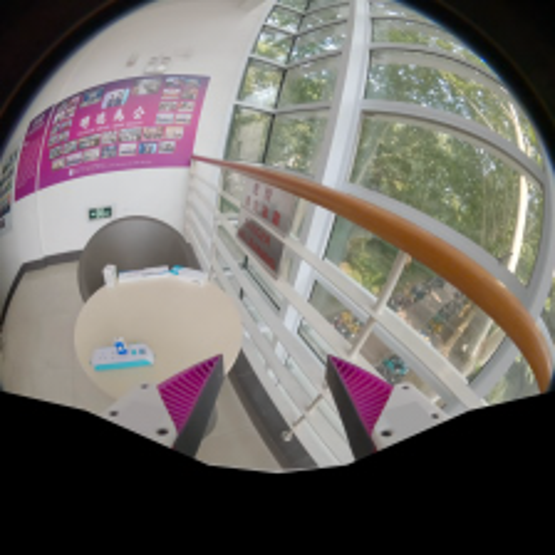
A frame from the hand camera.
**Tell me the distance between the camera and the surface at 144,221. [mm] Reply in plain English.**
The camera is separated from the surface at 144,221 by 1215 millimetres.

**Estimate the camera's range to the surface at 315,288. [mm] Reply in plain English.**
The camera sees the surface at 315,288 at a depth of 2147 millimetres.

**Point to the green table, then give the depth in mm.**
I can't see the green table here.

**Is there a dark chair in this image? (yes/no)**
yes

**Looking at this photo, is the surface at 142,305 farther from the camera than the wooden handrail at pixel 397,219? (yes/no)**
yes

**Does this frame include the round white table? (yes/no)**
yes

